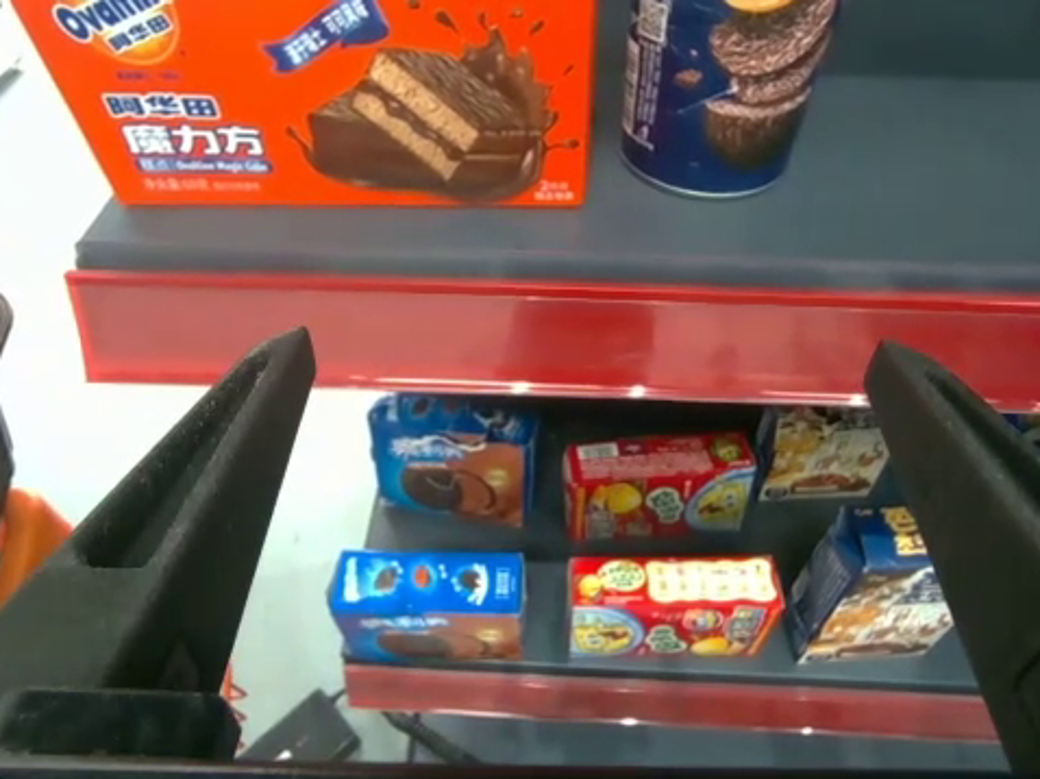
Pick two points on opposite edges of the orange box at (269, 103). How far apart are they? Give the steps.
Actual size ≈ 17.2 cm
Opposite edges: (68, 103), (588, 103)
Size in pixels = 588 - 68 = 520 px
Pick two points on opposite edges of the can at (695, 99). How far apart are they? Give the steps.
Actual size ≈ 6.0 cm
Opposite edges: (625, 99), (806, 99)
Size in pixels = 806 - 625 = 181 px
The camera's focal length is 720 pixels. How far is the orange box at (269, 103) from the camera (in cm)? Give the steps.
Distance from the camera = focal length × actual size / size in pixels = 720 × 17.2 / 520 = 23.8 cm
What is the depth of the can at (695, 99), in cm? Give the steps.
Distance from the camera = focal length × actual size / size in pixels = 720 × 6.0 / 181 = 23.9 cm
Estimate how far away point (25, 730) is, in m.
0.060
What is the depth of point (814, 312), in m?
0.231
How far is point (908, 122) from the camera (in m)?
0.293
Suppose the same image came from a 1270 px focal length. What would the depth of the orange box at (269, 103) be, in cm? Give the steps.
Distance from the camera = focal length × actual size / size in pixels = 1270 × 17.2 / 520 = 42.0 cm
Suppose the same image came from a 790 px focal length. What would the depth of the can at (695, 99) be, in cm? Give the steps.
Distance from the camera = focal length × actual size / size in pixels = 790 × 6.0 / 181 = 26.2 cm
